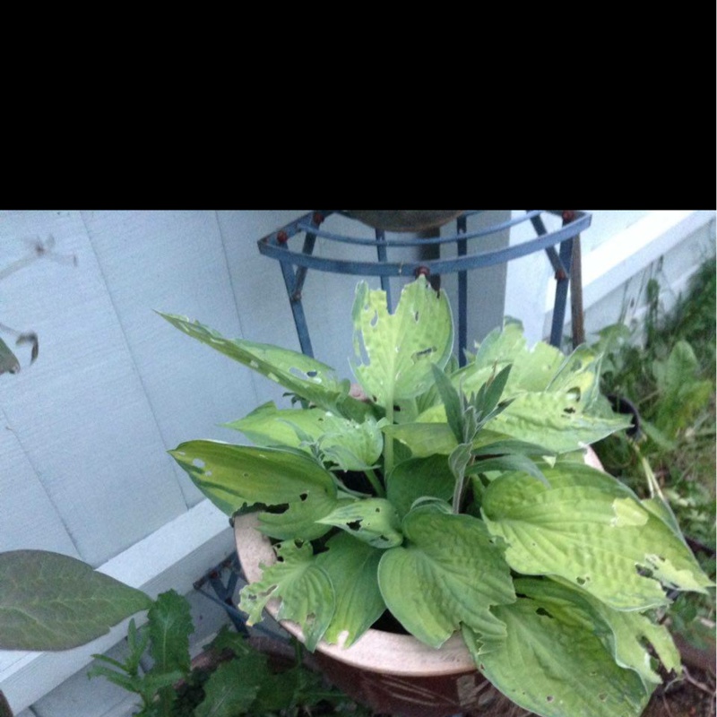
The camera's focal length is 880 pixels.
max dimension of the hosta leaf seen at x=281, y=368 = 210 millimeters.
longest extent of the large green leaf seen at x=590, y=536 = 199 millimeters.
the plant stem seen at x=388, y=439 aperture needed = 8 millimeters.
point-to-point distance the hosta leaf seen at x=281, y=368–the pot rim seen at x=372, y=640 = 249 millimeters.
